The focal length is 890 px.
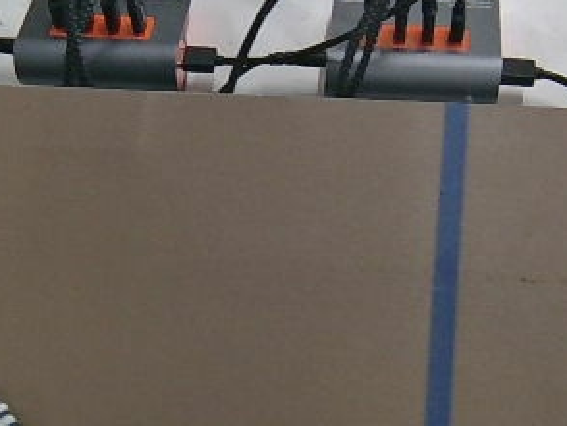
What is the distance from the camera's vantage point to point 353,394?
1.176ft

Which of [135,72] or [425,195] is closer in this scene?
[425,195]

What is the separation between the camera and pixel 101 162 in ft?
1.30

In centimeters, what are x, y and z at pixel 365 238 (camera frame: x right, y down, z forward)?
(3.5, 1.1, 38.0)

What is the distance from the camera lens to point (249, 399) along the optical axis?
360 mm

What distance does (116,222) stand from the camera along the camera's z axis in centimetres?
38.8

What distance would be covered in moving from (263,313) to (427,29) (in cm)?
19.8

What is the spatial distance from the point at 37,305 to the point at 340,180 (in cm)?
14.1

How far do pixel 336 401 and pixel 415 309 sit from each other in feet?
0.17

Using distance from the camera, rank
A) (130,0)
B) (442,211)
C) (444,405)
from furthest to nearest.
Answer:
(130,0) > (442,211) > (444,405)

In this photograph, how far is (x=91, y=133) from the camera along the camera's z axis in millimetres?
403

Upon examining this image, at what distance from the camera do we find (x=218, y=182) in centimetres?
39.2

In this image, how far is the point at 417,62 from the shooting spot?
485 mm

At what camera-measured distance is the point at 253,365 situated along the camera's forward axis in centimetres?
36.4

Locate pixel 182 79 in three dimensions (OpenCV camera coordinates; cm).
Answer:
(-5.7, -7.5, 50.6)

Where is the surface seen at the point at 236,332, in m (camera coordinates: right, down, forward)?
(-0.020, 0.050, 0.369)

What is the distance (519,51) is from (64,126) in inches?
10.46

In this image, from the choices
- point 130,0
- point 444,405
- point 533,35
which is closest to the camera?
point 444,405

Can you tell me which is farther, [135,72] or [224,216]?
[135,72]

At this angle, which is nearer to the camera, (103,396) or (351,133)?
(103,396)

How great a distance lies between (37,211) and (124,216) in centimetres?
3.9

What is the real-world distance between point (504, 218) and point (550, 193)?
0.02m

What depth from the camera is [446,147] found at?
1.284ft
